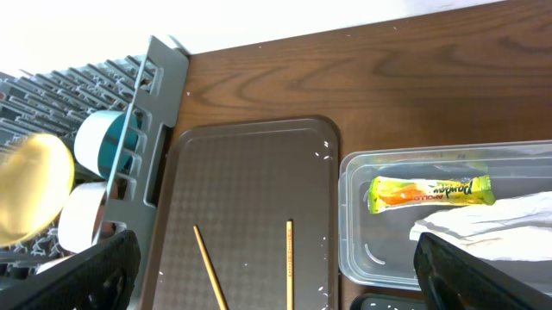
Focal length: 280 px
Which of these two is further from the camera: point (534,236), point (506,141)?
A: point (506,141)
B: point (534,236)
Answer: A: point (506,141)
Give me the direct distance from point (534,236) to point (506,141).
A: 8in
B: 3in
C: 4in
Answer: C: 4in
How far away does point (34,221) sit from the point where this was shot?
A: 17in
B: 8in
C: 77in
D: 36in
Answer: A: 17in
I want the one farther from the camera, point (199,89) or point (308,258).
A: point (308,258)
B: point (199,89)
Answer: B: point (199,89)
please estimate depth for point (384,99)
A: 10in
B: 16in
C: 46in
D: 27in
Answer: B: 16in
